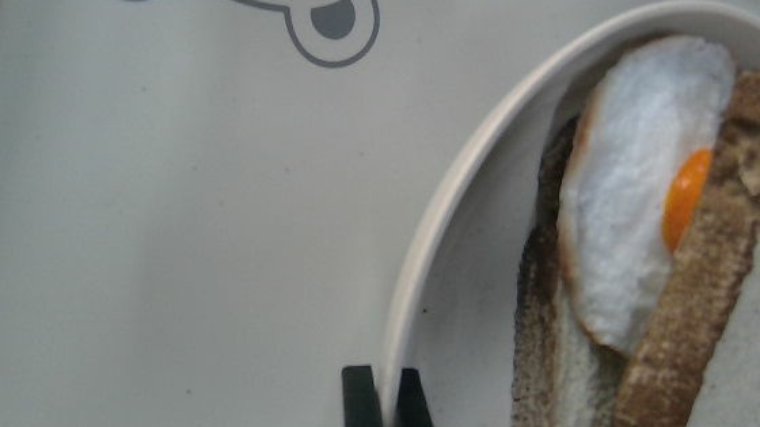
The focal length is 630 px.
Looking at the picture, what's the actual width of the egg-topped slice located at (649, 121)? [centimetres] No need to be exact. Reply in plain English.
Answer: The real-world width of the egg-topped slice located at (649, 121) is close to 3 cm.
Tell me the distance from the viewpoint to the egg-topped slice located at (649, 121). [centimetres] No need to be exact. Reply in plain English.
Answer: Looking through the camera, the egg-topped slice located at (649, 121) is about 17 cm away.
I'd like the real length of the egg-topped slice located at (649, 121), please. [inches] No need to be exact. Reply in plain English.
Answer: Based on the photo, the length of the egg-topped slice located at (649, 121) is estimated at 3 in.
